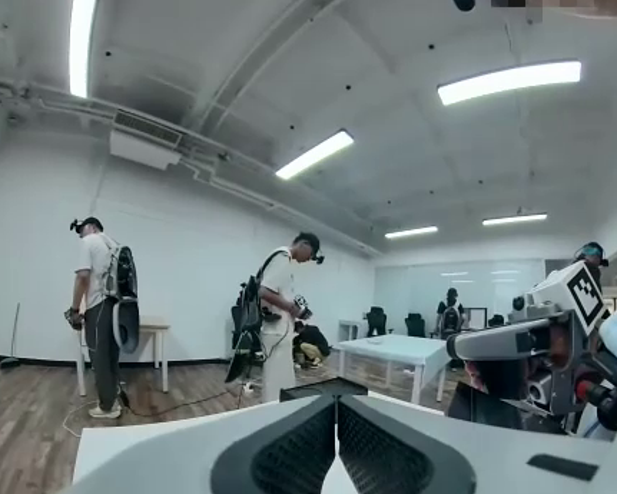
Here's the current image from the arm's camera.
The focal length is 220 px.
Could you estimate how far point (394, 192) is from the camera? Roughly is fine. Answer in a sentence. Its depth is about 4.7 m.
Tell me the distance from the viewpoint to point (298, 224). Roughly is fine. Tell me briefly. Approximately 4.8 m.
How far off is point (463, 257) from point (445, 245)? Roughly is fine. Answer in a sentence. I get 0.5 m.
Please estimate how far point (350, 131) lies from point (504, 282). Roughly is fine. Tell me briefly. Around 4.5 m, point to point.
